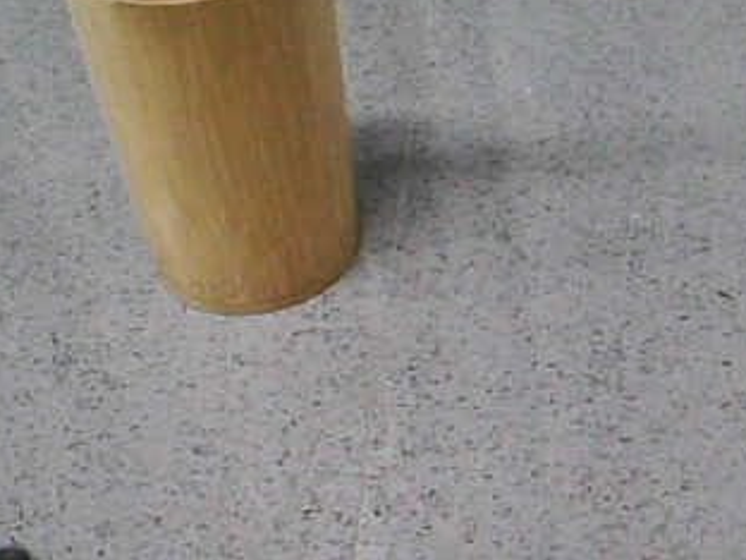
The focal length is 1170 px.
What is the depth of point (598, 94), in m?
0.517
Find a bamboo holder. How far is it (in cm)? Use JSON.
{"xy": [209, 46], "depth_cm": 34.5}
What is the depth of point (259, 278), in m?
0.415
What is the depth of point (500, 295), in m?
0.431
